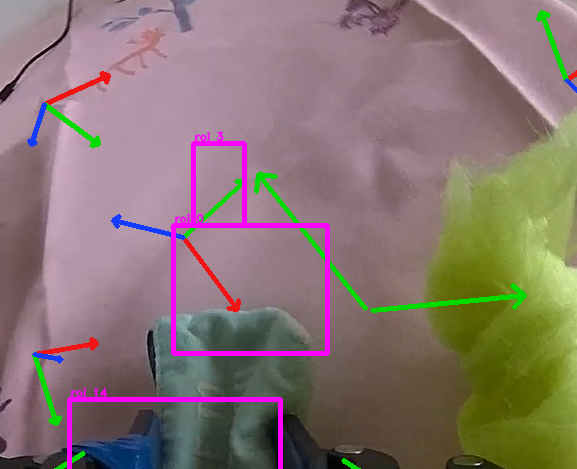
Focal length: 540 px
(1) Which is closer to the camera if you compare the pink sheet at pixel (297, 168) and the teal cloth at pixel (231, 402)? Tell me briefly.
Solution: The teal cloth is the nearer one.
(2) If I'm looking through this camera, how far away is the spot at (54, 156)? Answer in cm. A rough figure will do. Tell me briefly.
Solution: Close to 33cm.
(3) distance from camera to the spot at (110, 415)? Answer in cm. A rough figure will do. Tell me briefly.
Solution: Close to 20cm.
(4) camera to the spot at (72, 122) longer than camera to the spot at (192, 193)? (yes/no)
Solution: Yes
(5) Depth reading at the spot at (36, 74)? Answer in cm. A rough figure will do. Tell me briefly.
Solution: That's 46cm.
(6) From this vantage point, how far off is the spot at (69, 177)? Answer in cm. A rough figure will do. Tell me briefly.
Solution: It's about 31cm away.
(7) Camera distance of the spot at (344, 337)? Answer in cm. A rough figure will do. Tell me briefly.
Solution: Close to 19cm.
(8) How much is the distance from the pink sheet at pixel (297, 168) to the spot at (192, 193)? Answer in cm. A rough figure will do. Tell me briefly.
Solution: Roughly 5cm in a straight line.
